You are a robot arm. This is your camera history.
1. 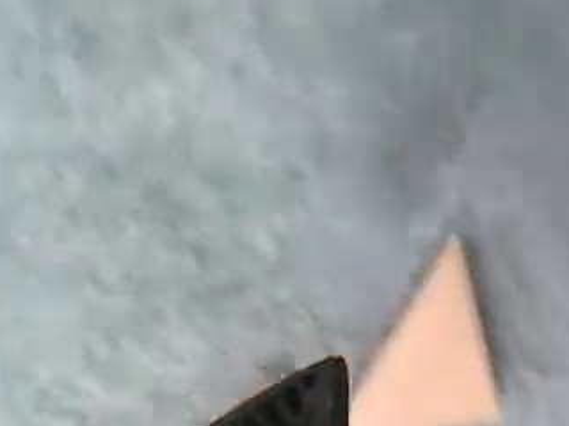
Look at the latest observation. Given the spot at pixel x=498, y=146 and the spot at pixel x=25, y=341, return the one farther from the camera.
the spot at pixel x=25, y=341
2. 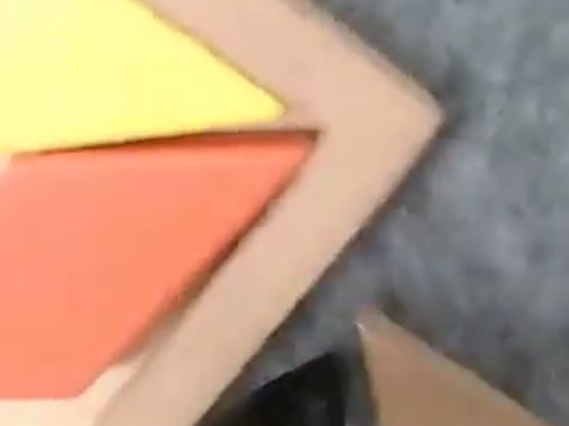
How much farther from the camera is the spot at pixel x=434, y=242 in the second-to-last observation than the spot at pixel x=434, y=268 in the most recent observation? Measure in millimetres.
41 millimeters
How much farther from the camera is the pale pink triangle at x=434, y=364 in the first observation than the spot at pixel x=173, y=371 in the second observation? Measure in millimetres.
40 millimeters
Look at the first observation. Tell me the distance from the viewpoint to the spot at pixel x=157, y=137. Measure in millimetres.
165 millimeters
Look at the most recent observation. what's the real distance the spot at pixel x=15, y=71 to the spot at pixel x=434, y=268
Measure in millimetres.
57 millimeters
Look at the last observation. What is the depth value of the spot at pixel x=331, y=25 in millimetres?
91 millimeters
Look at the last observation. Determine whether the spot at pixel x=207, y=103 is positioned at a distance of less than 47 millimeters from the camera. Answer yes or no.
no
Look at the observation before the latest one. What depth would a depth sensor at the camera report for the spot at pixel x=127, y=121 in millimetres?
166 millimeters
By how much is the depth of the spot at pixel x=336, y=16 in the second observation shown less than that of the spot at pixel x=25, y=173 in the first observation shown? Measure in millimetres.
78 millimeters
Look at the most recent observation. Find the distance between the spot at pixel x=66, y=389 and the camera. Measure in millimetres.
112 millimeters
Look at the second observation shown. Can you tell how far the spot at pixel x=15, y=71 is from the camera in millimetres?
97 millimeters
